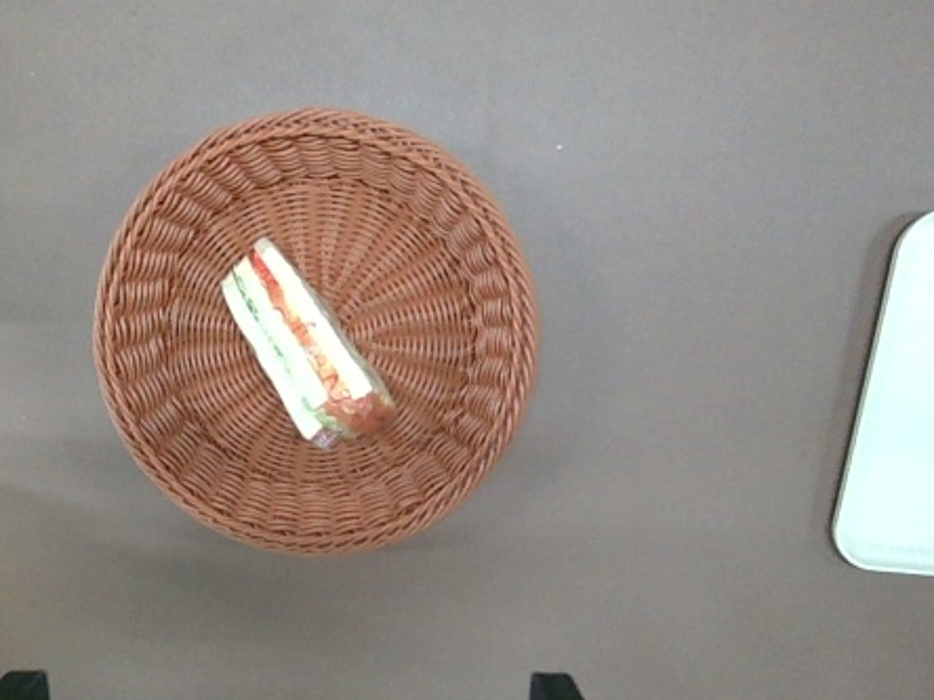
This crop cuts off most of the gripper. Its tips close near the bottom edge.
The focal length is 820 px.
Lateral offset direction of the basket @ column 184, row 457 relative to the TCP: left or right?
left
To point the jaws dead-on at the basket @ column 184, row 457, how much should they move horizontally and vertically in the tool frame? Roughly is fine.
left: 11 cm, down: 4 cm
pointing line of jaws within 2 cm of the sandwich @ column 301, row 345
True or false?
false
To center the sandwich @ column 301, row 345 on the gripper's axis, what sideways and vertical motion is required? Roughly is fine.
left: 2 cm, up: 4 cm
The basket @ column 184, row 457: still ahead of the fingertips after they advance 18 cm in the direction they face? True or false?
true
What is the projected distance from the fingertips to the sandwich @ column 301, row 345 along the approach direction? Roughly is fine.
around 35 cm
